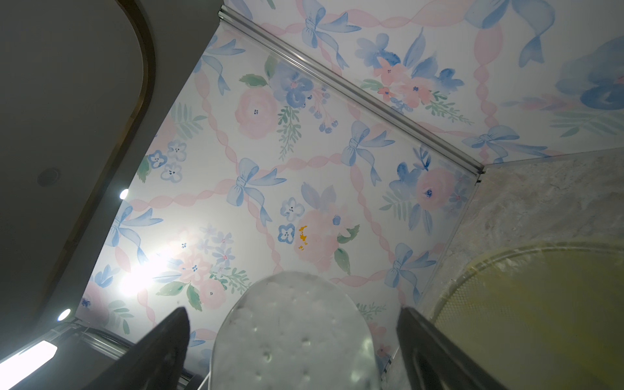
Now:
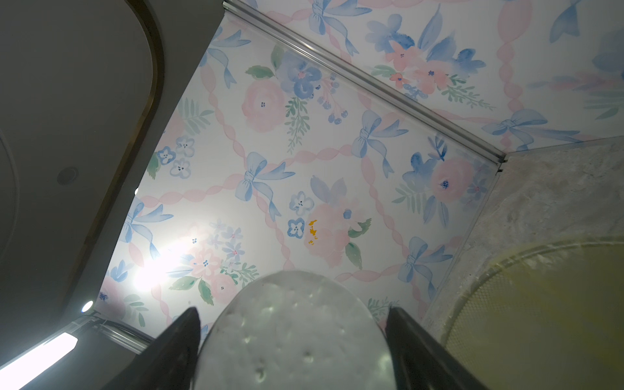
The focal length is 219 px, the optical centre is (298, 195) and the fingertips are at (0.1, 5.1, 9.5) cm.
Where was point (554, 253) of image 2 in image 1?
[520, 257]
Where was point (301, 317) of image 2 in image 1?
[300, 310]
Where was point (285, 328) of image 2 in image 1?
[286, 319]
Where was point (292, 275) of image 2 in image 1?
[290, 275]
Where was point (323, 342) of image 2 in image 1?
[318, 329]
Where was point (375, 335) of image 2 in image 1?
[360, 323]
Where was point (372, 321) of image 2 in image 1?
[358, 313]
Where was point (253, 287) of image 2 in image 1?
[258, 286]
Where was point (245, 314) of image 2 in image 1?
[252, 308]
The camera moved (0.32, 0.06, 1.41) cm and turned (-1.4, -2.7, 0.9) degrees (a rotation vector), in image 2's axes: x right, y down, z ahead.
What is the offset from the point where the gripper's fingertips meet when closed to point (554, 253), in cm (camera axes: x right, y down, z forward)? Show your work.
Match in image 1: (520, 257)
Lens distortion: small
Without the rotation = (520, 257) rotated by (1.4, 2.7, -0.9) degrees = (541, 251)
Parallax in x = 541 - 554 = -13 px
Pixels from centre = 541 - 298 = 243 px
Depth = (focal length · move right - pixels from centre · move ahead) / parallax = (219 · 0.32 - 243 · 1.41) / (-13) = (70.08 - 342.63) / (-13) = -272.55 / (-13) = 21.0 cm
Right of the camera ≈ 24.7 cm
Down from the camera ≈ 5.2 cm
Offset = (right, down, depth) - fingertips = (24.7, 5.2, 21.0) - (0.1, 5.1, 9.5) = (24.6, 0.1, 11.5) cm
Is that point where the fingertips would close? no
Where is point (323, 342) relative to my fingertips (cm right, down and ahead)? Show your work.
Match in image 1: (318, 329)
Lens distortion: small
Without the rotation = (318, 329) rotated by (1.4, 2.7, -0.9) degrees = (330, 322)
Parallax in y = 322 - 342 = -20 px
Pixels from centre = 322 - 195 = 127 px
Depth = (focal length · move down - pixels from centre · move ahead) / parallax = (219 · 0.06 - 127 · 1.41) / (-20) = (13.14 - 179.07) / (-20) = -165.93 / (-20) = 8.3 cm
Right of the camera ≈ 1.0 cm
Down from the camera ≈ 5.2 cm
Offset = (right, down, depth) - fingertips = (1.0, 5.2, 8.3) - (0.1, 5.1, 9.5) = (0.9, 0.1, -1.2) cm
Is that point where the fingertips would close? yes
